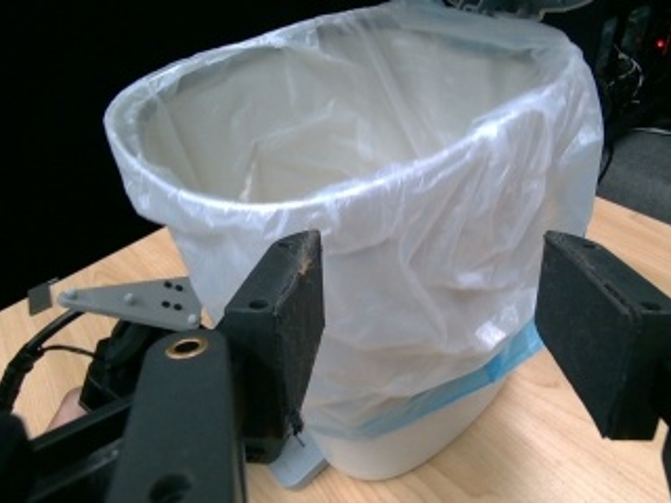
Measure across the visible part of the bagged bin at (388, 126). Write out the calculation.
True span: about 24.5 cm
Edge pixels: (287, 27), (516, 363)
Span in pixels = sqrt((516 - 287)^2 + (363 - 27)^2) = 407 px
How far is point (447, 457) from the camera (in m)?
0.32
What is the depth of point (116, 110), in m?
0.21
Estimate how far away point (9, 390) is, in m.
0.28
